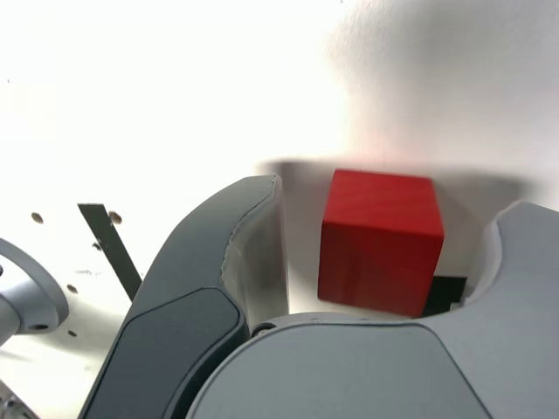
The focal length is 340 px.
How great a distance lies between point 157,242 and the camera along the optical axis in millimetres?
205

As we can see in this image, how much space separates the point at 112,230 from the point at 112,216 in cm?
1.2

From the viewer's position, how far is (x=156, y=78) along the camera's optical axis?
0.15 m

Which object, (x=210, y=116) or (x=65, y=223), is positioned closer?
(x=210, y=116)

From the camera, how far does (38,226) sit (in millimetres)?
228

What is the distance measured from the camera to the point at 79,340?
12.07 inches

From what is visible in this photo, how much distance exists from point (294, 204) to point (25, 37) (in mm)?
143

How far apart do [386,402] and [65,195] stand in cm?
21.4

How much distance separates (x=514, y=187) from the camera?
0.435 feet

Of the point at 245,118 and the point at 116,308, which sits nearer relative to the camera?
the point at 245,118

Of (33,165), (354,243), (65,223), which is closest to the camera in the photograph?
(354,243)

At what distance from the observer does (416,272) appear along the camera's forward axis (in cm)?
11.4

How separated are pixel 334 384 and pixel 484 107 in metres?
0.11

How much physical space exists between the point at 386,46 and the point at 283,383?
11.2 centimetres

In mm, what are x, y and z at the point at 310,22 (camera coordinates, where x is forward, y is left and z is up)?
(120, -12, 66)

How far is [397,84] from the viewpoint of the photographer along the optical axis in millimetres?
123

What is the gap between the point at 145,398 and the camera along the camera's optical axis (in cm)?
5.7

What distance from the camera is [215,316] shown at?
0.07 m

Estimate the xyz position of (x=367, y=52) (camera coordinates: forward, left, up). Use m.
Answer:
(0.120, -0.032, 0.056)

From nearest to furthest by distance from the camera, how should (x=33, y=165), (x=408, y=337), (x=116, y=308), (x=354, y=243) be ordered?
(x=408, y=337) → (x=354, y=243) → (x=33, y=165) → (x=116, y=308)

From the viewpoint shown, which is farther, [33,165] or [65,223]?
[65,223]

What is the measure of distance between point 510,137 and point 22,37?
20.9 cm

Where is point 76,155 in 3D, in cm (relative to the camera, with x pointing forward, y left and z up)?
(18.4, 10.9, 2.9)
